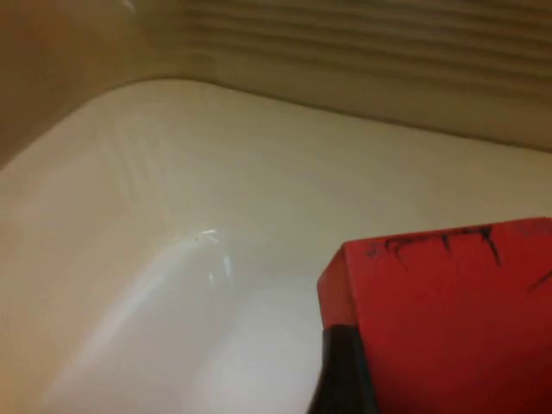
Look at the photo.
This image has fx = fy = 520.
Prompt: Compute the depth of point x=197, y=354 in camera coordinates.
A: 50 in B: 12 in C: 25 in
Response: B

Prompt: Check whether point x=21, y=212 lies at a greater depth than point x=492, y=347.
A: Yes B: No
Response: A

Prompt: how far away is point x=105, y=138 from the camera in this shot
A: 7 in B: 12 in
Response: B

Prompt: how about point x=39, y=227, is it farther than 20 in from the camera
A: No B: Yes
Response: A

